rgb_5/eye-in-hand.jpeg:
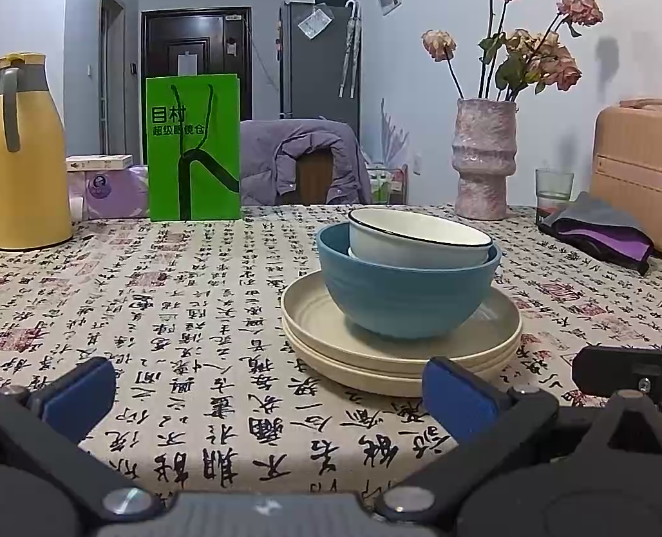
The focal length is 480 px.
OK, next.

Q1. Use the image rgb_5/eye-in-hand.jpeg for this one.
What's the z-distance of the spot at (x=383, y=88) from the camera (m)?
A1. 2.83 metres

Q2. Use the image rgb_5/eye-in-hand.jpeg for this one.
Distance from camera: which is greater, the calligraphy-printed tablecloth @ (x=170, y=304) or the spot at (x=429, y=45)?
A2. the spot at (x=429, y=45)

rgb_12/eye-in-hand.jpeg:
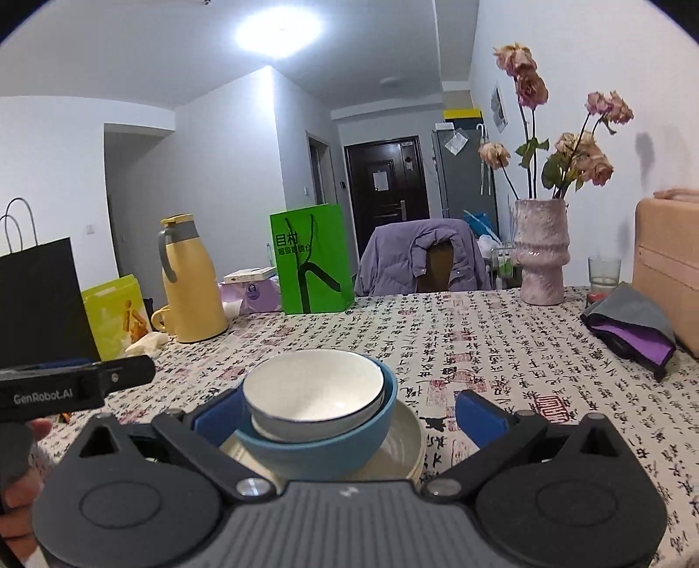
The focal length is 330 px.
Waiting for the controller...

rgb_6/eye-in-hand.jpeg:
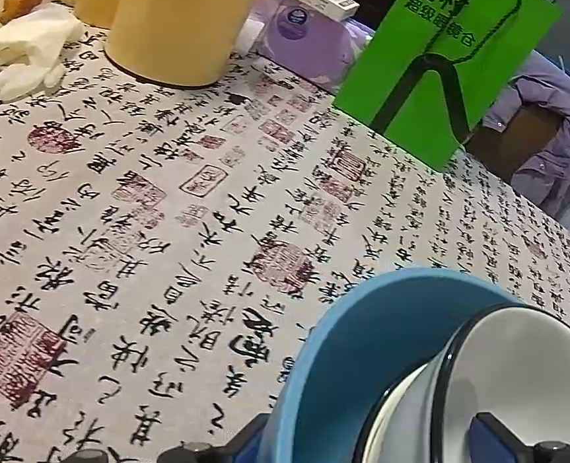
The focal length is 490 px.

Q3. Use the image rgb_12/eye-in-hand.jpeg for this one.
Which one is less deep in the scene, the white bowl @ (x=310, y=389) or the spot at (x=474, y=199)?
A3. the white bowl @ (x=310, y=389)

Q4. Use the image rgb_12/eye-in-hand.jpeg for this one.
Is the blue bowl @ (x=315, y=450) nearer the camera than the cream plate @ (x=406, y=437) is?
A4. yes

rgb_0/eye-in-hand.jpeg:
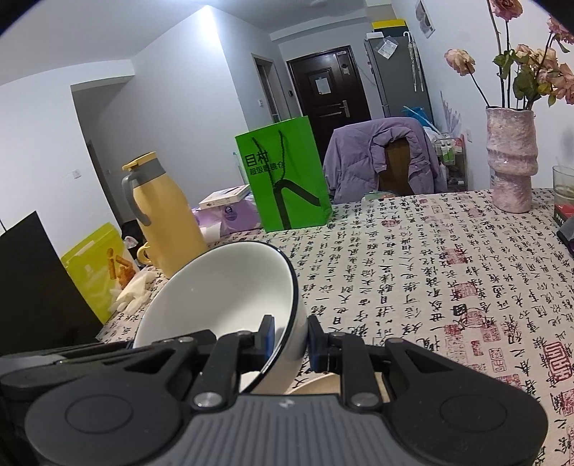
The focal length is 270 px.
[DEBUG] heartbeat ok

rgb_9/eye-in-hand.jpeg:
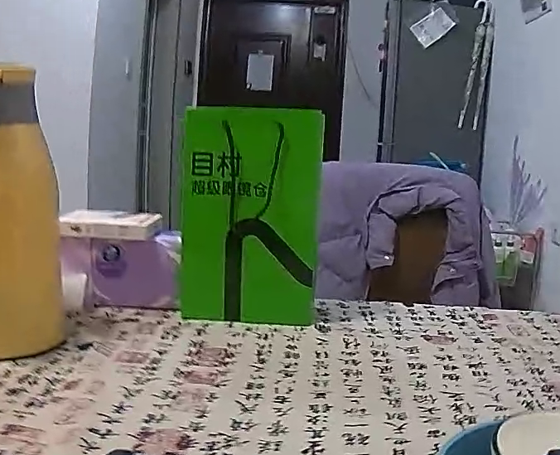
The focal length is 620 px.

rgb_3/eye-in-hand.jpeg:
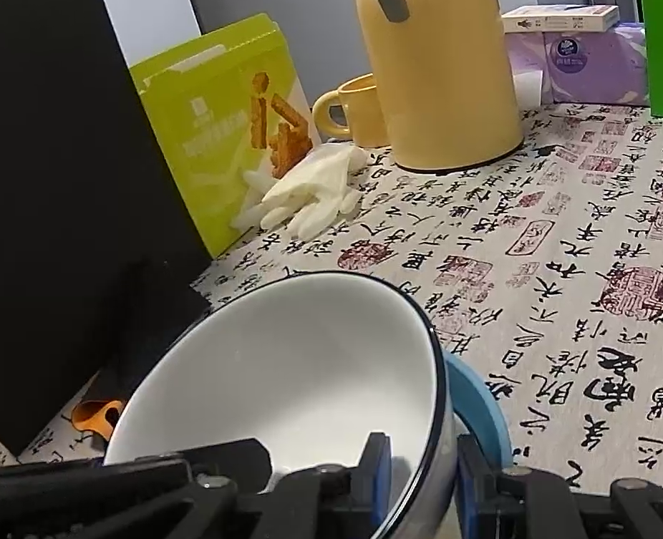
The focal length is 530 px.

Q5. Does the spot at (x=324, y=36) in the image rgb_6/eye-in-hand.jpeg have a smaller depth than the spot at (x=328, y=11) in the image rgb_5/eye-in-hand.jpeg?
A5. yes

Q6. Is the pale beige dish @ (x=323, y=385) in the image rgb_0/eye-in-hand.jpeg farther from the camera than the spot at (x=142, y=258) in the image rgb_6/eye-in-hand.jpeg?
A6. no

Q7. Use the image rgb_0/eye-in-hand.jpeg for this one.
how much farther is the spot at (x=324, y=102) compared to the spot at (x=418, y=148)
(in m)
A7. 3.19 metres

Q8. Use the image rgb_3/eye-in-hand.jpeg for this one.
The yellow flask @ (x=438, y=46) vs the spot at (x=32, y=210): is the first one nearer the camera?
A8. no

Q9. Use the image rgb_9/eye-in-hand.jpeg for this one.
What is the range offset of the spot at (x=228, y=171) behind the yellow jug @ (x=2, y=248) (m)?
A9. 0.17 metres

